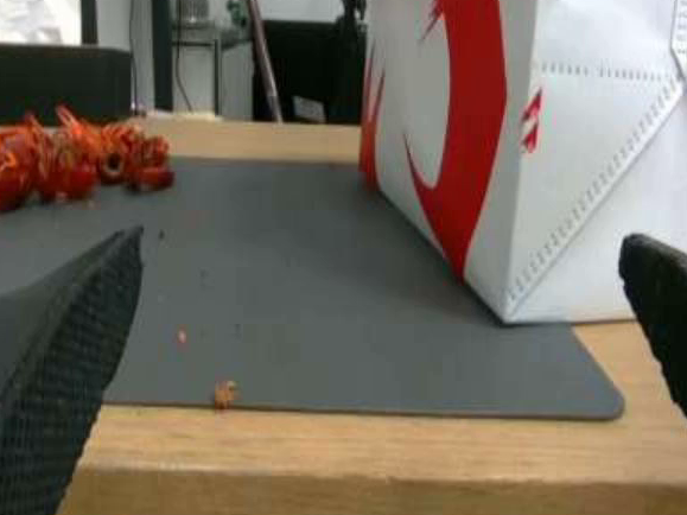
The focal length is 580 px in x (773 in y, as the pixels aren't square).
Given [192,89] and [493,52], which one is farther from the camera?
[192,89]

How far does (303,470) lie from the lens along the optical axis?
0.197m

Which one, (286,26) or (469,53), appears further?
(286,26)

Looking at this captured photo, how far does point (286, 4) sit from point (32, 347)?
2.826 meters

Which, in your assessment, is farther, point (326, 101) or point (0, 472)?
point (326, 101)

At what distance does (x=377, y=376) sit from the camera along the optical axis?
0.247m

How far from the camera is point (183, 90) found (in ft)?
5.871

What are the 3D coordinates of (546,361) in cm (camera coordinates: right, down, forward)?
(9.2, 3.5, 26.4)

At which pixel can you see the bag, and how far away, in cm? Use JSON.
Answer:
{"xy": [649, 31], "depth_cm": 27.2}

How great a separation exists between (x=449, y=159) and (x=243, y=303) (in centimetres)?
13.3

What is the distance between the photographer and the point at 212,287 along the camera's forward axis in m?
0.317

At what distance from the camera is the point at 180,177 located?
518 mm

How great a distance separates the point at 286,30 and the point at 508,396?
257.8 centimetres

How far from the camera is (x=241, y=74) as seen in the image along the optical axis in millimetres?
2374

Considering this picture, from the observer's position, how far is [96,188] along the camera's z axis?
0.472m

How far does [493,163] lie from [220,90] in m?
1.687

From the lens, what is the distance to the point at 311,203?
1.504 feet

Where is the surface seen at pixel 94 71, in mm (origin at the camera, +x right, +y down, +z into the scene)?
(-314, -176, 707)
